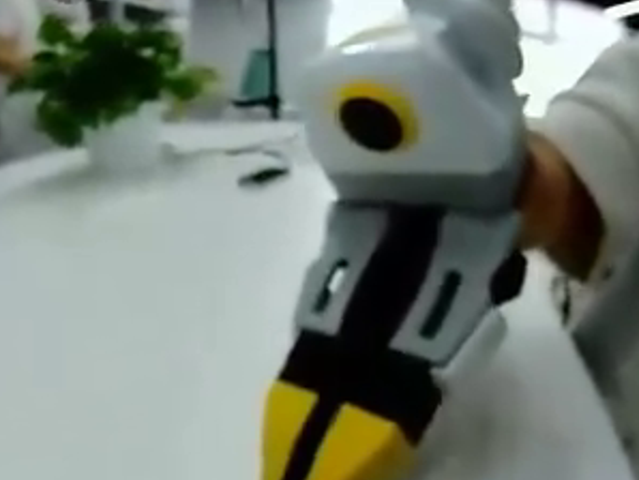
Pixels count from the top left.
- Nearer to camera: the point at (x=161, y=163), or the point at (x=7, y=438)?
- the point at (x=7, y=438)
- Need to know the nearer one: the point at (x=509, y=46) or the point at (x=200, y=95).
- the point at (x=509, y=46)
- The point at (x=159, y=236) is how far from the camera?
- 16.6 in
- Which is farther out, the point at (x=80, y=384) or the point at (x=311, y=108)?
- the point at (x=80, y=384)
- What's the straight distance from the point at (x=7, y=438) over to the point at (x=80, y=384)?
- 2.0 in
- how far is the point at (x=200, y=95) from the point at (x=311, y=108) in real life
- 26.8 in
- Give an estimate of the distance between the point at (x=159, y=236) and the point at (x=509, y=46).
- 14.4 in
